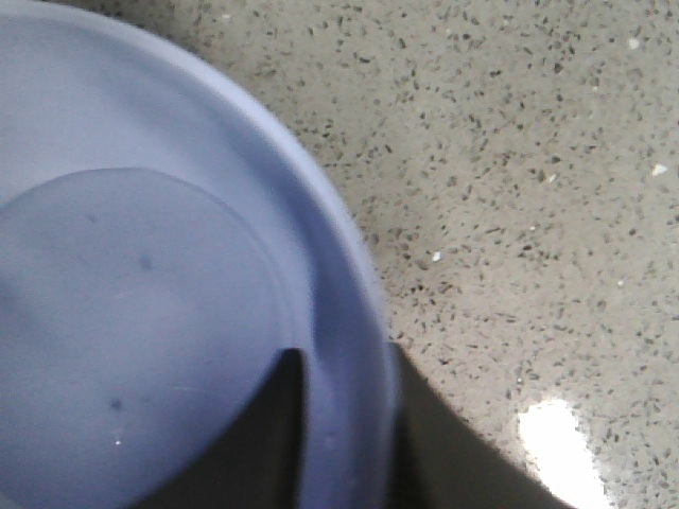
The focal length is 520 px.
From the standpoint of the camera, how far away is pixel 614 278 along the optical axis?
0.551 feet

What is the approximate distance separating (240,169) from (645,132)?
0.129 metres

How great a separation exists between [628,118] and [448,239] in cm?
7.0

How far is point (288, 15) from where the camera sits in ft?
0.547

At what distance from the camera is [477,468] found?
6.9cm

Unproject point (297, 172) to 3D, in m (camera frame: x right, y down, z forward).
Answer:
(-0.014, -0.022, 0.161)

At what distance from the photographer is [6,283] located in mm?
157

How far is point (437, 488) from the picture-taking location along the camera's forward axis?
64mm

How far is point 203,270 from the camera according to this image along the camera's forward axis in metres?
0.158

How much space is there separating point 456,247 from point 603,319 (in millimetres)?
52

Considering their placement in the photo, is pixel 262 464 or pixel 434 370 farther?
pixel 434 370

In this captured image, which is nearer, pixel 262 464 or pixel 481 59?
pixel 262 464

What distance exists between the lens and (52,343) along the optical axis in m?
0.159

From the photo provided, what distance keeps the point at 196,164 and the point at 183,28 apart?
48mm

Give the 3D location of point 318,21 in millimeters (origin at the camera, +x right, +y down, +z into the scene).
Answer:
(-8, -71, 167)

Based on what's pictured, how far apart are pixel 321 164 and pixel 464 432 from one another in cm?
10.6

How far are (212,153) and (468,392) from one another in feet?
0.357

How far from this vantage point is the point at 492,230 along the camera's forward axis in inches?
6.59

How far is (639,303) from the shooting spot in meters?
0.168

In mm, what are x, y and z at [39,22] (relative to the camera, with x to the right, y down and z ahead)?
(-78, -56, 134)
